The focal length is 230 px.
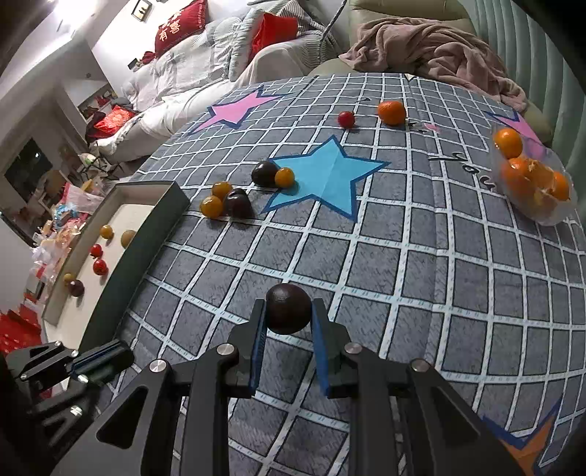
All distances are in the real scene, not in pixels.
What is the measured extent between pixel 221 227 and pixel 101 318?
15.7 cm

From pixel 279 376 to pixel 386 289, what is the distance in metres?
0.089

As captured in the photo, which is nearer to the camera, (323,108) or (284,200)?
(284,200)

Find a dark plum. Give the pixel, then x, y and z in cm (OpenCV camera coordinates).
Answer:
(289, 308), at (0.1, 2.9, 10.9)

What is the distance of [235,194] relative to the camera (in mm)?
198

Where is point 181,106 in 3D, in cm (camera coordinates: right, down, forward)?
(-64.1, -87.4, 105.1)

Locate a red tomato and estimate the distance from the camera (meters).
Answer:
(346,119), 0.240 meters

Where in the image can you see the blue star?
[325, 175]

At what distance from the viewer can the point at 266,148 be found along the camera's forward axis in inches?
10.47

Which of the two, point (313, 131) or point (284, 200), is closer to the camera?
point (284, 200)

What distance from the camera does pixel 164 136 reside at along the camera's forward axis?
4.074ft

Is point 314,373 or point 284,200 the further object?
point 284,200

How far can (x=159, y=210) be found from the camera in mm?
211

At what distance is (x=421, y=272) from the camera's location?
0.443ft

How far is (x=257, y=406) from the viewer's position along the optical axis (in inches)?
4.60

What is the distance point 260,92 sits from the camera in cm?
43.3

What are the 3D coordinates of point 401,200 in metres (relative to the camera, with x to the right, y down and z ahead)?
(0.097, -0.043, 0.171)

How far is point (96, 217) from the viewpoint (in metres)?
0.283

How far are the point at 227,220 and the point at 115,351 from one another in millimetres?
155

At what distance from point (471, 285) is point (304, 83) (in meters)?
0.487
